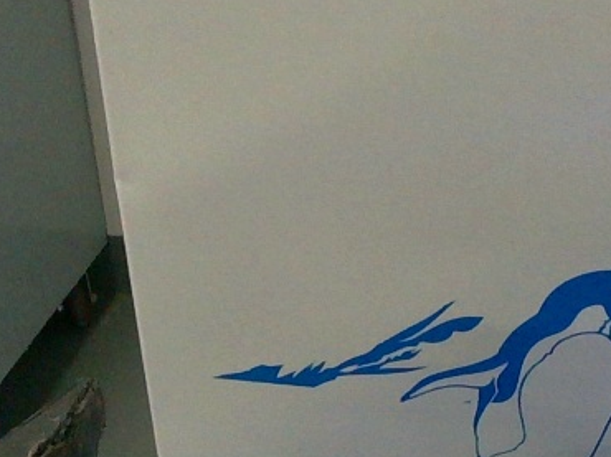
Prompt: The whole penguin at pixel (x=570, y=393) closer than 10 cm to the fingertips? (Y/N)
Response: N

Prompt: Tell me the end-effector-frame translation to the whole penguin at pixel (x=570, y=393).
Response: right 10.3 cm, down 11.4 cm, forward 13.7 cm

